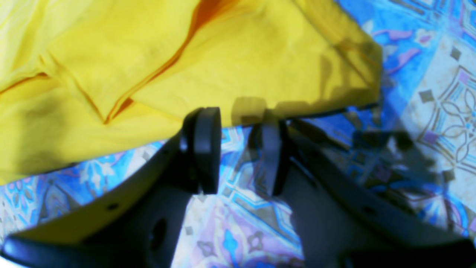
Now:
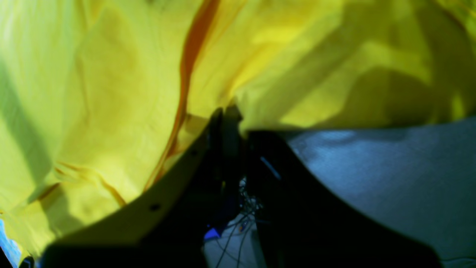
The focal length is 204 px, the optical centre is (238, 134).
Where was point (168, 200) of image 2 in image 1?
on the gripper
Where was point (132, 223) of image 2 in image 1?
on the gripper
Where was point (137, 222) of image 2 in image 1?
on the gripper
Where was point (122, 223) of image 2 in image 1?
on the gripper
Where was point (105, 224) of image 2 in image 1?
on the gripper
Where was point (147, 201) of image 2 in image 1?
on the gripper
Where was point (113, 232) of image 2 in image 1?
on the gripper
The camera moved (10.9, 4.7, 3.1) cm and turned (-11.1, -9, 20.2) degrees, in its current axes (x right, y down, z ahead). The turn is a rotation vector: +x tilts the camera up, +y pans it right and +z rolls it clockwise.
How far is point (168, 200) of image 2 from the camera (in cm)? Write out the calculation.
Match in image 1: it moves with the camera, so can't triangulate
Depth by eye ≈ 6.0 cm
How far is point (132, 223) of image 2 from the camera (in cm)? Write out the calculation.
Match in image 1: it moves with the camera, so can't triangulate
Depth by eye ≈ 5.2 cm
